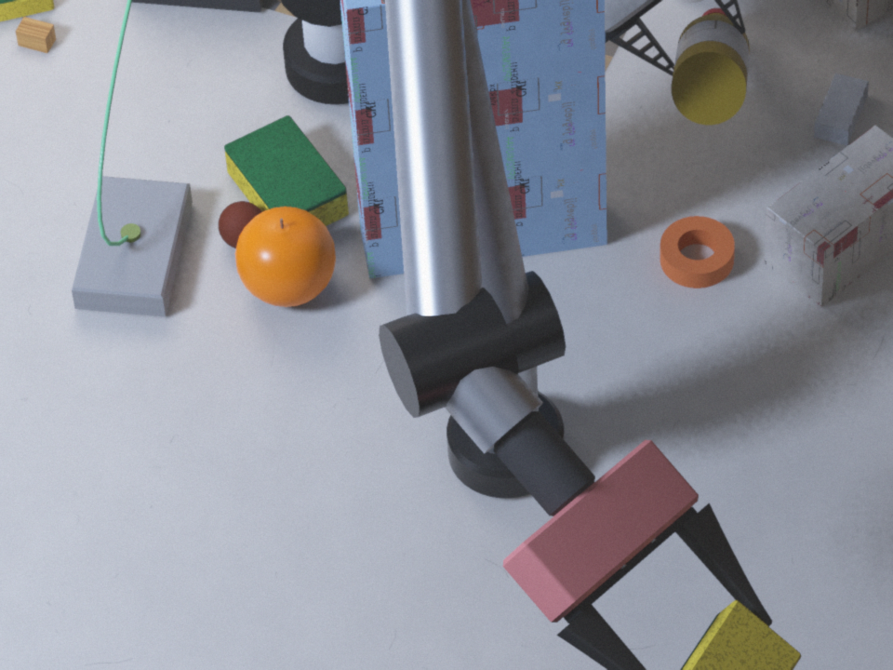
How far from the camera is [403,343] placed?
2730mm

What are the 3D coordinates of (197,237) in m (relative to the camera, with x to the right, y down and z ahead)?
(-0.206, -0.080, 3.268)

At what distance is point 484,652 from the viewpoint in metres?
3.008

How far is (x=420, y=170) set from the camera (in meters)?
2.762

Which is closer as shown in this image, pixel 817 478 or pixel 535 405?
pixel 535 405

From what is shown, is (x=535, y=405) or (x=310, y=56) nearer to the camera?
(x=535, y=405)

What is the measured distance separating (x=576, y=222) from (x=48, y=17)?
529 mm

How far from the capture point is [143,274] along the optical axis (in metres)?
3.210

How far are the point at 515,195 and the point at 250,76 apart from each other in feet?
1.037

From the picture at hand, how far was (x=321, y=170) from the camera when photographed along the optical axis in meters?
3.262

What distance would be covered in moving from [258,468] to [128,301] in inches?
7.52

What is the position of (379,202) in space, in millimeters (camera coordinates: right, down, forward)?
(-54, -106, 3160)

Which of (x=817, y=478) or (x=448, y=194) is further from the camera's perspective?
(x=817, y=478)

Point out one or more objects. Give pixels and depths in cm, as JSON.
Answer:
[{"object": "sponge", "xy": [286, 171], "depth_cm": 326.3}]

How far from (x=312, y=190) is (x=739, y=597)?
0.644 m

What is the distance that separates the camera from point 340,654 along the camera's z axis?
3.012 metres

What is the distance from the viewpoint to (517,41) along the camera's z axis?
9.952 ft

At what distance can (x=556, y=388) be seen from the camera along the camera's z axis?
3.159 metres
